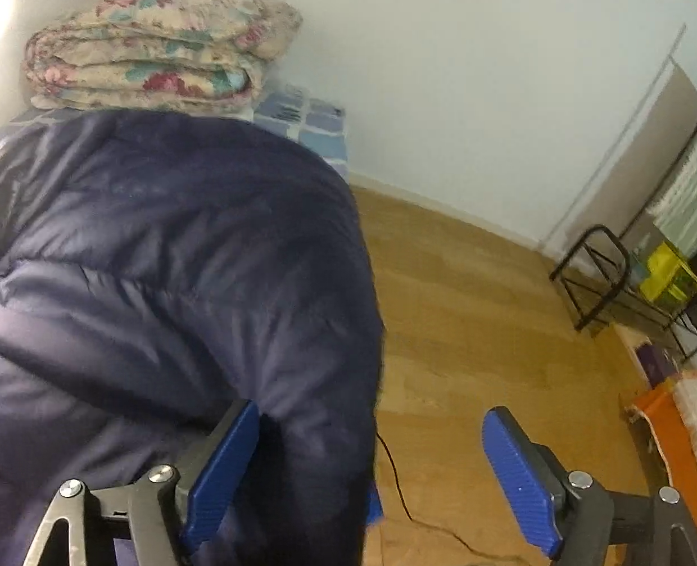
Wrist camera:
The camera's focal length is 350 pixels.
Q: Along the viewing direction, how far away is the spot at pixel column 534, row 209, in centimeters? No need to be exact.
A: The camera is 151 cm from the spot at pixel column 534, row 209.
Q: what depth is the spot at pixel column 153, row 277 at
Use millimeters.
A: Approximately 146 mm.
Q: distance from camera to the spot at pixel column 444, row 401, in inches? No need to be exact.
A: 31 in from the camera.
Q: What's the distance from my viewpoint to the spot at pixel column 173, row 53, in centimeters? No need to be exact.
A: About 61 cm from the camera.
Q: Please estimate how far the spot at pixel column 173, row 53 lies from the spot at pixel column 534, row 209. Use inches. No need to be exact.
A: That's roughly 64 in.
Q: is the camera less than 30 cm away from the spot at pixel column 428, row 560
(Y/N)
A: N
